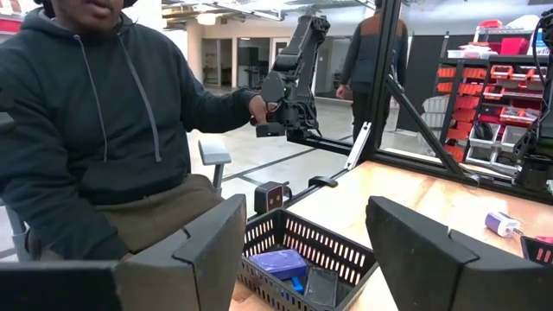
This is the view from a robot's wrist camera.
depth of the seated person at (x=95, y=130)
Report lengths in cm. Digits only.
43.7
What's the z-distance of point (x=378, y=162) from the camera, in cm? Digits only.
77.3
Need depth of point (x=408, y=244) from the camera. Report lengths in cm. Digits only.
7.7
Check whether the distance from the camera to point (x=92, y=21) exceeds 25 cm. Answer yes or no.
yes
